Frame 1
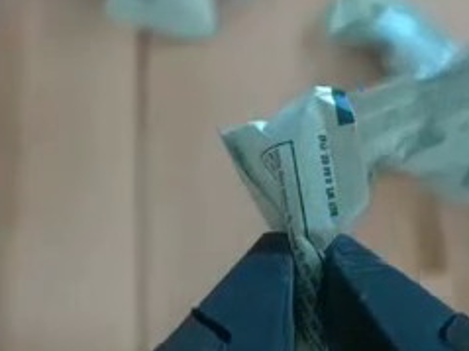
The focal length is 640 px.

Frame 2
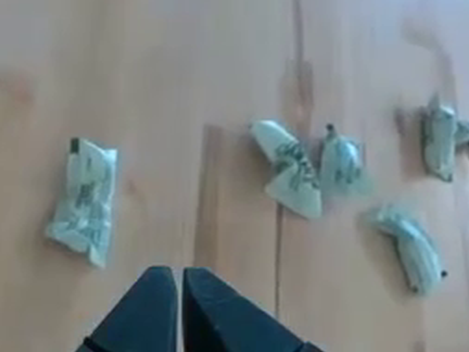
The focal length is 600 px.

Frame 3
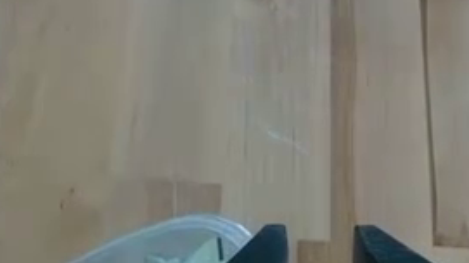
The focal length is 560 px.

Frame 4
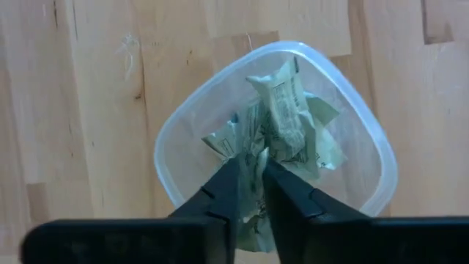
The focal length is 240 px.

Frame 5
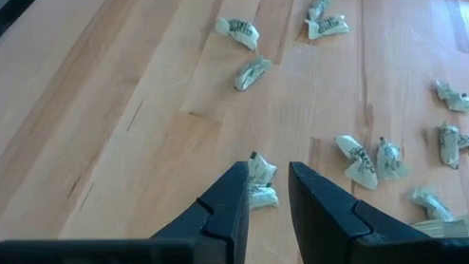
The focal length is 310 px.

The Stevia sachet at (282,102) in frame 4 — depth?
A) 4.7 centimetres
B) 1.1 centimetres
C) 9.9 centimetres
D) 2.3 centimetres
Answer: C)
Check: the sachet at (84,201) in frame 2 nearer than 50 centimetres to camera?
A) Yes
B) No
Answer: A)
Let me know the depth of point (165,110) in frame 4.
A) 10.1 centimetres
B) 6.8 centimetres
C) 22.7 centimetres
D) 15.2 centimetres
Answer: D)
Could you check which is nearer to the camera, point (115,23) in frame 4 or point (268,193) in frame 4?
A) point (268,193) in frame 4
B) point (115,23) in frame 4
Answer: A)
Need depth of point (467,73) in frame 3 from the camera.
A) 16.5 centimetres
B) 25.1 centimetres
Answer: B)
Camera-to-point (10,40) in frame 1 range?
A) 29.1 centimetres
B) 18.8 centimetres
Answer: B)
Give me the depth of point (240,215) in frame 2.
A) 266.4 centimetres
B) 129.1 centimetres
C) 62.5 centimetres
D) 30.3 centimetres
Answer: D)
